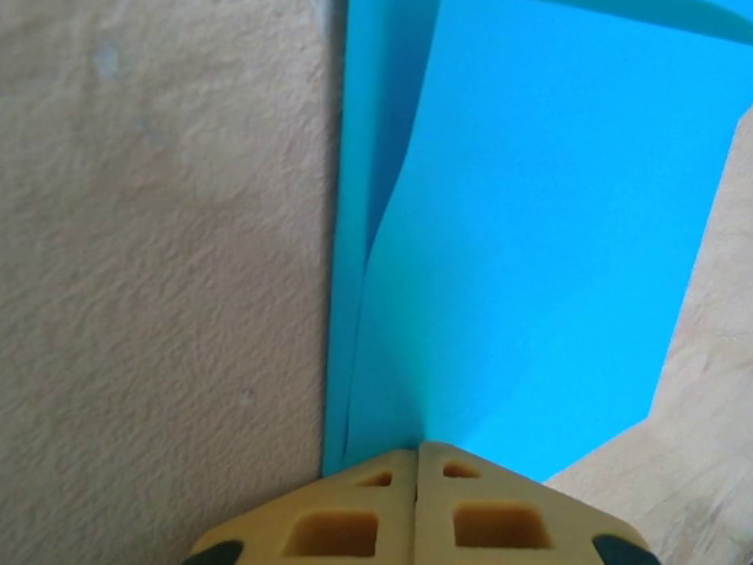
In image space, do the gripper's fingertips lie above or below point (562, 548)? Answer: Above.
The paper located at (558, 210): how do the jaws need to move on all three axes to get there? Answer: Right 2.4 centimetres; up 3.9 centimetres; forward 1.8 centimetres.
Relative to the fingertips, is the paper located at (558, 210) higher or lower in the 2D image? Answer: Higher.
